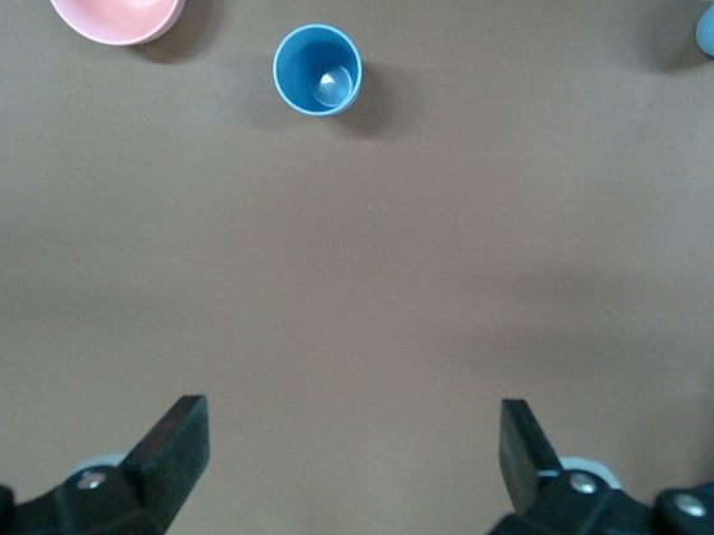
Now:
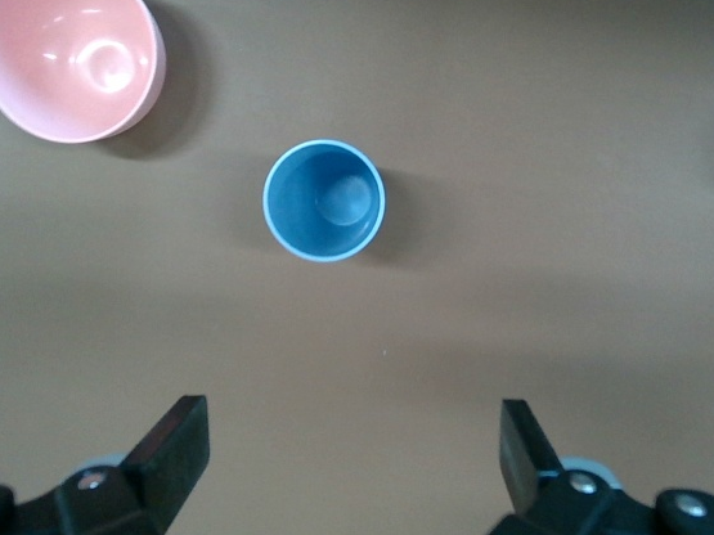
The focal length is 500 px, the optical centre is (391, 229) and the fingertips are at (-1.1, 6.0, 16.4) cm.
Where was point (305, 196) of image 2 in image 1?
[303, 77]
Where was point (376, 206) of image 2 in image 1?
[357, 77]
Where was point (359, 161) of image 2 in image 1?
[343, 44]
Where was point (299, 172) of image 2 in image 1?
[298, 57]
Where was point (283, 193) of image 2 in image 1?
[287, 70]
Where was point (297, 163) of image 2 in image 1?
[297, 48]
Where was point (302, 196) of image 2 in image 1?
[301, 77]
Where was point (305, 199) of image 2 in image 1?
[303, 80]
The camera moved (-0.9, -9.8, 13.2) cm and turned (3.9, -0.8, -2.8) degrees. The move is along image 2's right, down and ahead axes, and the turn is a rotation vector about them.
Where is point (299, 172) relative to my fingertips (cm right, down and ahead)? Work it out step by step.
In image 1: (298, 57)
Lens distortion: small
Corrected for the turn = (298, 57) rotated by (-3.9, 0.8, 2.8) degrees = (315, 91)
Parallax in y = 91 - 172 = -81 px
Pixels from centre = 91 - 229 = -138 px
Depth = (focal length * move down - pixels from centre * move ahead) / parallax = (500 * (-9.8) - (-138) * 13.2) / (-81) = (-4900 - (-1821.6)) / (-81) = -3078.4 / (-81) = 38.0 cm
Right of the camera = (x - centre x) * depth / focal length = (299 - 391) * 38.0 / 500 = -7.0 cm
Down from the camera = (y - centre y) * depth / focal length = (172 - 229) * 38.0 / 500 = -4.3 cm
Offset = (right, down, depth) - fingertips = (-7.0, -4.3, 38.0) - (-1.1, 6.0, 16.4) = (-5.9, -10.3, 21.6) cm
If I closed now, would that point be between the fingertips? no
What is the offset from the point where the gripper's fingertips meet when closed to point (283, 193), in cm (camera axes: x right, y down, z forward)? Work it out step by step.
In image 1: (287, 70)
Lens distortion: small
Corrected for the turn = (287, 70) rotated by (-3.9, 0.8, 2.8) degrees = (303, 103)
Parallax in y = 103 - 193 = -90 px
Pixels from centre = 103 - 229 = -126 px
Depth = (focal length * move down - pixels from centre * move ahead) / parallax = (500 * (-9.8) - (-126) * 13.2) / (-90) = (-4900 - (-1663.2)) / (-90) = -3236.8 / (-90) = 36.0 cm
Right of the camera = (x - centre x) * depth / focal length = (283 - 391) * 36.0 / 500 = -7.8 cm
Down from the camera = (y - centre y) * depth / focal length = (193 - 229) * 36.0 / 500 = -2.6 cm
Offset = (right, down, depth) - fingertips = (-7.8, -2.6, 36.0) - (-1.1, 6.0, 16.4) = (-6.7, -8.6, 19.6) cm
If I closed now, would that point be between the fingertips? no
